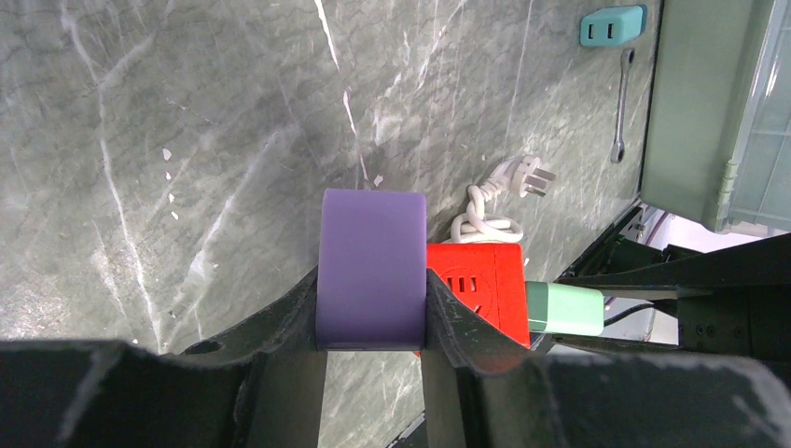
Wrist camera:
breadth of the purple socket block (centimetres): 3
